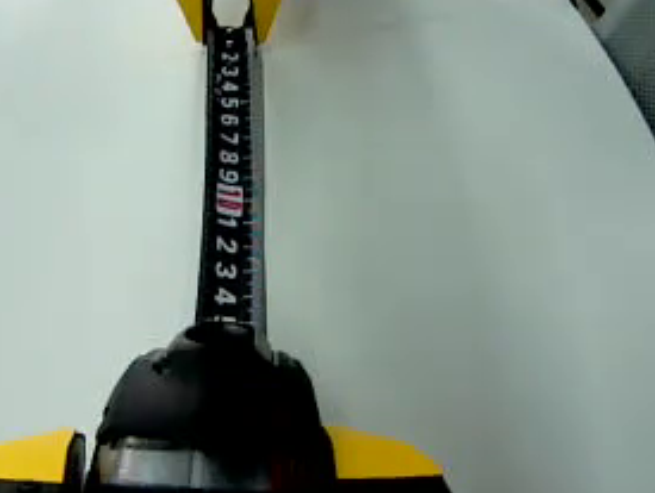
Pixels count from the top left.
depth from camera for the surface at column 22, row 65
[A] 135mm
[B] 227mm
B

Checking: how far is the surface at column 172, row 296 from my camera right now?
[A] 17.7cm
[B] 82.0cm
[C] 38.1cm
A

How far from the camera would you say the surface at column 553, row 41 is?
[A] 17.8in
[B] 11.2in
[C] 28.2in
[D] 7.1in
B

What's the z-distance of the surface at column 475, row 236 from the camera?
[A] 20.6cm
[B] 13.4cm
A

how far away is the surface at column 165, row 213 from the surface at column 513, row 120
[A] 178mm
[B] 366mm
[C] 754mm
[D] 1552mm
A

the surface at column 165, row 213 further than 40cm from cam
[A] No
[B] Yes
A

